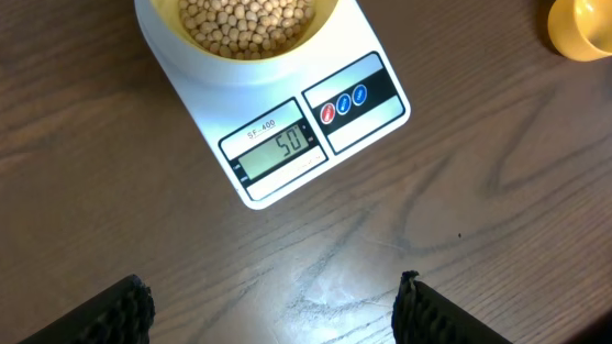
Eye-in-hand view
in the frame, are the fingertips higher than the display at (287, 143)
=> no
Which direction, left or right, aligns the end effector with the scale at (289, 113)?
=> right
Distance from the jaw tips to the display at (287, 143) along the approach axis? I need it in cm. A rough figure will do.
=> 18 cm
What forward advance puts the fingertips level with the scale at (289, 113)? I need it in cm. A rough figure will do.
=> 19 cm
